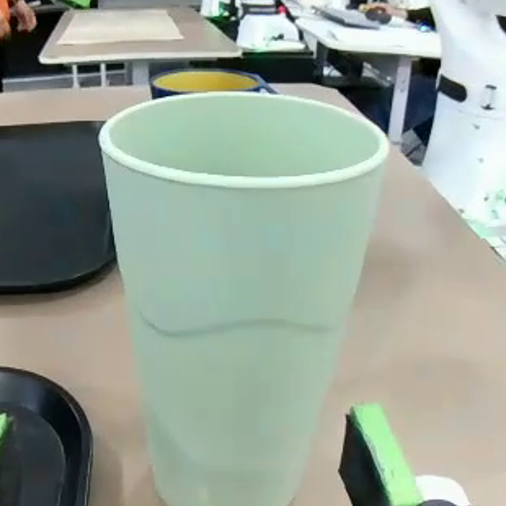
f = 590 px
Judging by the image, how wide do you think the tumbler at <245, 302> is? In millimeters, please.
72 millimeters

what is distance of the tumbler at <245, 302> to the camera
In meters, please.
0.159 meters

